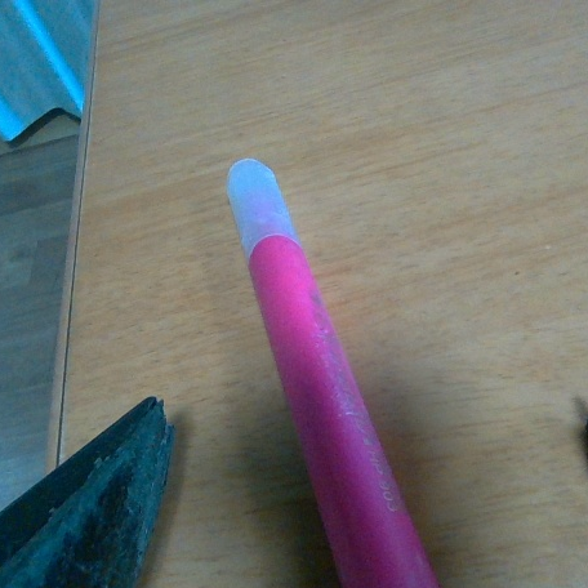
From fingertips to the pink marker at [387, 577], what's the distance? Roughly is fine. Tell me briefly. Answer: Measured from the fingertips, the pink marker at [387, 577] is 3 cm away.
